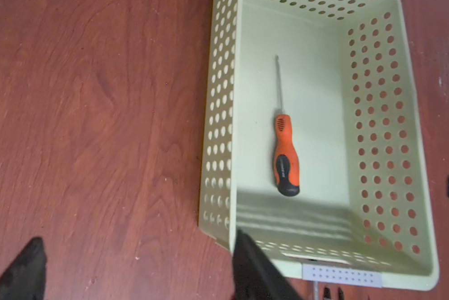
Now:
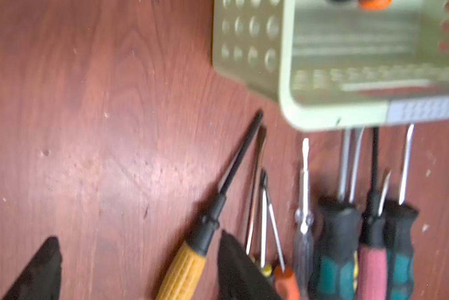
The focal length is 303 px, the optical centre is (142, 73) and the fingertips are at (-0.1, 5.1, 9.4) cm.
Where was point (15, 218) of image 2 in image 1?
out of view
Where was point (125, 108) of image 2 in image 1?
[149, 255]
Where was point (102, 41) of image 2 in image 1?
[140, 203]
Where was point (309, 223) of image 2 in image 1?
out of view
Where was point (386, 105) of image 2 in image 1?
[300, 265]
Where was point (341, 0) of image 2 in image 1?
[289, 194]
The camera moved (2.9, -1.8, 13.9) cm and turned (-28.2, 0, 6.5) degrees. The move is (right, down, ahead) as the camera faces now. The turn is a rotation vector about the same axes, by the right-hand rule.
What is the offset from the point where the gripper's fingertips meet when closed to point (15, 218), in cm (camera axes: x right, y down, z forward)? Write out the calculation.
Same point in image 1: out of view, so can't triangulate
Depth by eye ≈ 19.7 cm
Right of the camera ≈ -8.3 cm
Down from the camera ≈ 8.8 cm
From the fingertips = (right, down, depth) - fingertips = (-8.3, 8.8, 19.7) - (-0.1, 5.1, 9.4) = (-8.2, 3.7, 10.3) cm
If I closed now, would that point be between the fingertips? no
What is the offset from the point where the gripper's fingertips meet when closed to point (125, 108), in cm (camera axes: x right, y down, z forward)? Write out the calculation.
Same point in image 1: (149, 255)
Lens distortion: small
Corrected for the turn = (149, 255) rotated by (28.2, 0, -6.5) degrees = (158, 86)
Parallax in x = 158 - 125 = 33 px
Pixels from centre = 158 - 142 = 16 px
Depth = (focal length × move right - pixels from centre × move ahead) / parallax = (303 × 2.9 - 16 × 13.9) / 33 = (878.7 - 222.4) / 33 = 656.3 / 33 = 19.9 cm
Right of the camera = (x - centre x) × depth / focal length = (125 - 142) × 19.9 / 303 = -1.1 cm
Down from the camera = (y - centre y) × depth / focal length = (108 - 73) × 19.9 / 303 = 2.3 cm
From the fingertips = (right, down, depth) - fingertips = (-1.1, 2.3, 19.9) - (-0.1, 5.1, 9.4) = (-1.0, -2.8, 10.5) cm
If I closed now, would that point be between the fingertips? no
